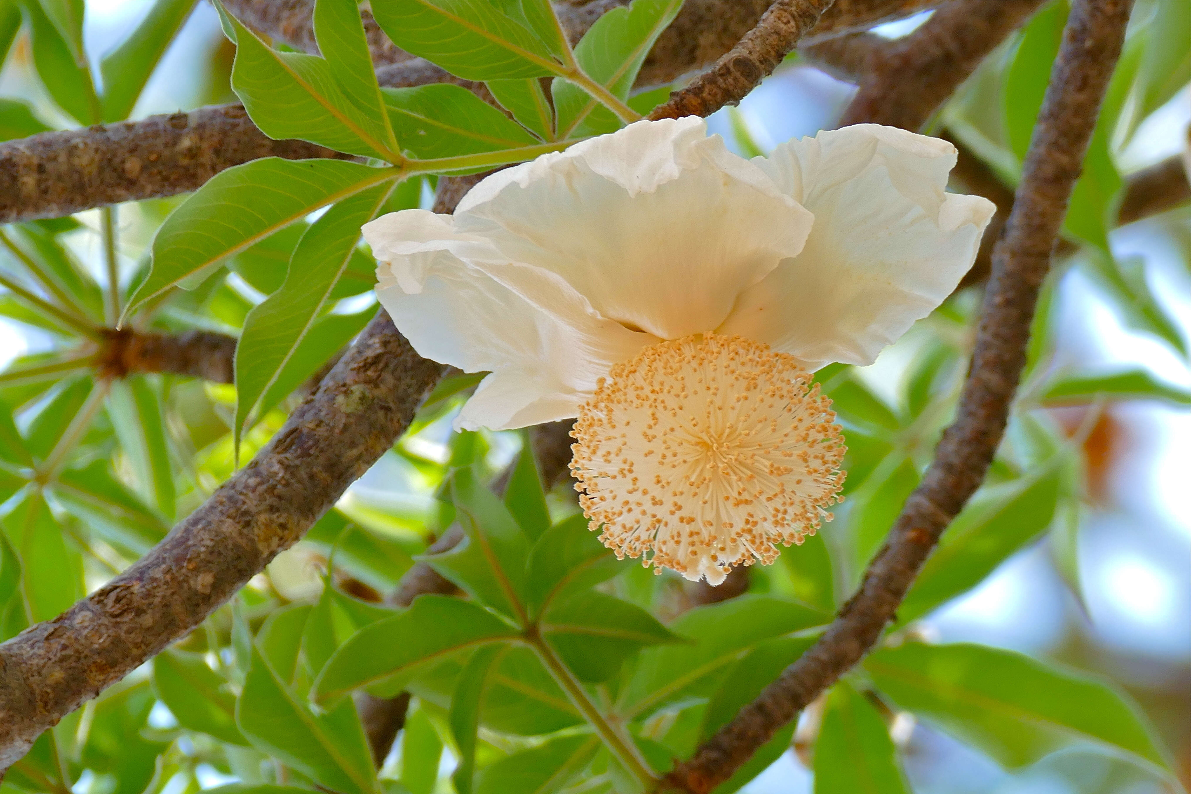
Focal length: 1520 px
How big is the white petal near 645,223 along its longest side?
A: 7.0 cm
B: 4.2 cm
A

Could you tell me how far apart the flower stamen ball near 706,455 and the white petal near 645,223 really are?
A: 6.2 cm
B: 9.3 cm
A

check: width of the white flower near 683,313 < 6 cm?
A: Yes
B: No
B

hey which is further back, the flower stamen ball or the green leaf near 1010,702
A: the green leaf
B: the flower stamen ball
A

